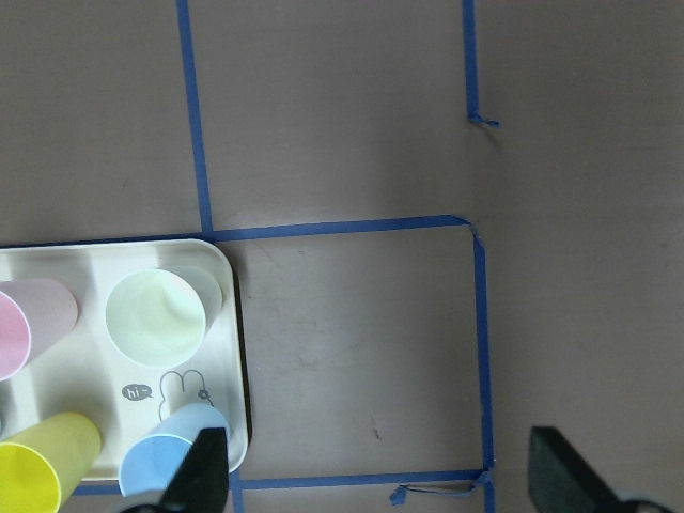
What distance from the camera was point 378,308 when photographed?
443mm

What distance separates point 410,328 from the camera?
445 millimetres

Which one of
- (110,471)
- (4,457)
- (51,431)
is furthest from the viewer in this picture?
(110,471)

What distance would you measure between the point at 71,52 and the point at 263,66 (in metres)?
0.166

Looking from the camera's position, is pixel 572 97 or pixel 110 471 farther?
pixel 110 471

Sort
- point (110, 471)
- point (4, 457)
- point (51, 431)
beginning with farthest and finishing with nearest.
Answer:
1. point (110, 471)
2. point (51, 431)
3. point (4, 457)

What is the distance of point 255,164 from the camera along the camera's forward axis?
42.9cm

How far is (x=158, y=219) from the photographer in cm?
43.9

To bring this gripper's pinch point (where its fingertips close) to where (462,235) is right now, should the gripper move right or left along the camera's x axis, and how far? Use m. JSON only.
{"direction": "right", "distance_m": 0.089}

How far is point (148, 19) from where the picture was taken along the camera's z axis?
1.364 ft

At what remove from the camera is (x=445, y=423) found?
45.6 cm

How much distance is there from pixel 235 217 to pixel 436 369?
0.226m

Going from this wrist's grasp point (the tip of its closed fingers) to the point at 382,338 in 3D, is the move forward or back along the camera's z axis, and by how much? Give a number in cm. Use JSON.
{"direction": "forward", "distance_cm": 28.6}

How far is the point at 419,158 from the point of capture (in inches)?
16.72

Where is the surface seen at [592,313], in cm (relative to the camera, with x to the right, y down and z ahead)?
(21.8, 5.1, 43.8)

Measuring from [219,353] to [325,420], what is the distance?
116 millimetres

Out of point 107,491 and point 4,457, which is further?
point 107,491

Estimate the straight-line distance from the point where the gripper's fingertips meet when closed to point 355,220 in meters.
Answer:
0.287

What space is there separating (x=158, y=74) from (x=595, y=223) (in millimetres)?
397

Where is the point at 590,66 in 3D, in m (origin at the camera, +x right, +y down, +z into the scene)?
(0.203, -0.158, 0.411)

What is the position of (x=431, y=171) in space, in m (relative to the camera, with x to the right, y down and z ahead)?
(0.073, -0.073, 0.426)

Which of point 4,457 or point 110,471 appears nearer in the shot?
point 4,457

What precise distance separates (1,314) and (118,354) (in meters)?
0.101

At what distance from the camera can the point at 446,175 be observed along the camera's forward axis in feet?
1.398

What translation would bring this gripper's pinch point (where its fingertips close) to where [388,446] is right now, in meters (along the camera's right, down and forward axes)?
(0.027, 0.119, 0.300)

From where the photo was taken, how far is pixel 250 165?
0.430m

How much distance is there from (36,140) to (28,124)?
1.5 centimetres
